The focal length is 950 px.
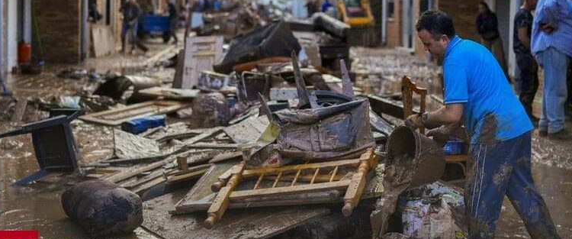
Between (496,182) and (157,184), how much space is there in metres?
3.04

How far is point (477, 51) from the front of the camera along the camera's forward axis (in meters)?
5.16

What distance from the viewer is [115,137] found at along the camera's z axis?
929cm

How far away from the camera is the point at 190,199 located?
21.3 feet

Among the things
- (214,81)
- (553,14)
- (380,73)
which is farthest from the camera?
(380,73)

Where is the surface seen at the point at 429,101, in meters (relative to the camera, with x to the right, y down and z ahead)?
(2.19, -0.28, 14.48)

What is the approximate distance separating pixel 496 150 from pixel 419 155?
1.52 feet

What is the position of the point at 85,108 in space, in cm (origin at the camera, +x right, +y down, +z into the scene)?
(-262, -15, 1248)

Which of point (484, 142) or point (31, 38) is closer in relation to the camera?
point (484, 142)

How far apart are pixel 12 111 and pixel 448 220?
7.53 meters

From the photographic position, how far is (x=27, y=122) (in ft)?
38.4

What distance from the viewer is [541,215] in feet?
17.4

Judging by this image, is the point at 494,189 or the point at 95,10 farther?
the point at 95,10

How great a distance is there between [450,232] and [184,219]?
70.9 inches

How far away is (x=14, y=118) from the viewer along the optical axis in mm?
11749

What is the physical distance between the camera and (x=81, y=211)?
6.31 m

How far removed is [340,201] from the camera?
5.97 metres

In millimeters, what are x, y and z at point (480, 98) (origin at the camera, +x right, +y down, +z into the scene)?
(1064, -117, 5178)

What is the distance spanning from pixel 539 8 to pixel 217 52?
6.35 meters

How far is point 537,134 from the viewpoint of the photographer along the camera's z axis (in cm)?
1070

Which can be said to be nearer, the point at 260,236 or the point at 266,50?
the point at 260,236

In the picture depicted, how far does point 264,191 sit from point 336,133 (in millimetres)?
845

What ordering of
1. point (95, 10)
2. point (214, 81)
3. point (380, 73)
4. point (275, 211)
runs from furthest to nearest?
point (95, 10)
point (380, 73)
point (214, 81)
point (275, 211)
